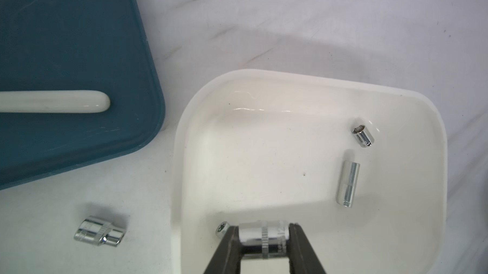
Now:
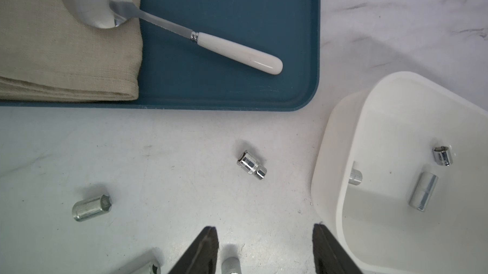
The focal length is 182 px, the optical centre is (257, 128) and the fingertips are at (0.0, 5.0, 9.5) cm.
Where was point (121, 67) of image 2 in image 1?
out of view
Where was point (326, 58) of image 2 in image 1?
[180, 68]
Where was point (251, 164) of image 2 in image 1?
[91, 234]
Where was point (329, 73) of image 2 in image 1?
[190, 86]
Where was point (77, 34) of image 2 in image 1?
out of view
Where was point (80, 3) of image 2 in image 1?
out of view
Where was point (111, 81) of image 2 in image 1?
out of view
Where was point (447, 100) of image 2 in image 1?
[314, 85]
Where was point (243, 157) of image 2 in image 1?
[79, 228]
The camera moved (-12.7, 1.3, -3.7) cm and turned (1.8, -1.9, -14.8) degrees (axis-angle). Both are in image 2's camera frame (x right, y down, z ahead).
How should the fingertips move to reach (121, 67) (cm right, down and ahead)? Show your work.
Same point in image 1: out of view, so can't triangulate
Depth by eye ~ 13.8 cm
Right of the camera ~ -10.3 cm
Down from the camera ~ -4.4 cm
From the fingertips = (right, down, depth) - fingertips = (-10.3, -4.4, 13.8) - (0.0, 5.0, 9.5) = (-10.3, -9.4, 4.3) cm
Between the fingers? no
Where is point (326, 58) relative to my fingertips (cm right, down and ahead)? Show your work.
Same point in image 1: (180, 68)
Lens distortion: small
Without the rotation = (180, 68) rotated by (-1.8, 1.9, 14.8) degrees = (204, 58)
Parallax in x = 204 - 326 = -122 px
Pixels from centre = 204 - 257 = -53 px
Depth = (focal length * move right - pixels from centre * move ahead) / parallax = (182 * (-12.7) - (-53) * (-3.7)) / (-122) = (-2311.4 - 196.1) / (-122) = -2507.5 / (-122) = 20.6 cm
Right of the camera ~ 7.8 cm
Down from the camera ~ -7.5 cm
From the fingertips = (right, down, depth) - fingertips = (7.8, -7.5, 20.6) - (0.0, 5.0, 9.5) = (7.8, -12.5, 11.1) cm
Between the fingers? no
